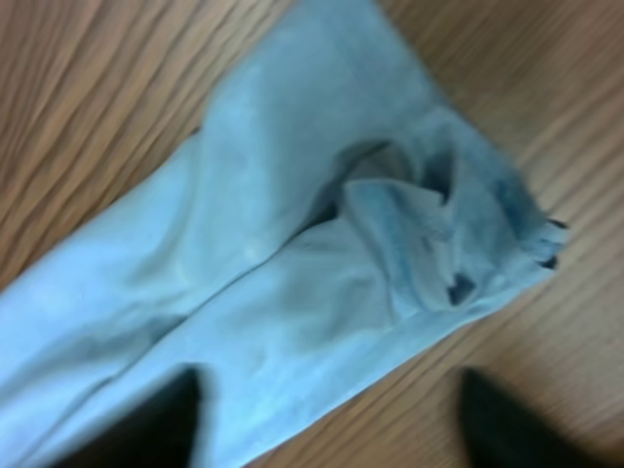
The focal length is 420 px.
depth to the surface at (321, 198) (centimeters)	18.2
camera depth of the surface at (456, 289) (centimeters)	18.5
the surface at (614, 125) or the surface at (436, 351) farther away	surface at (436, 351)
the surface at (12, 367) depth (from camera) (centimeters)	24.2
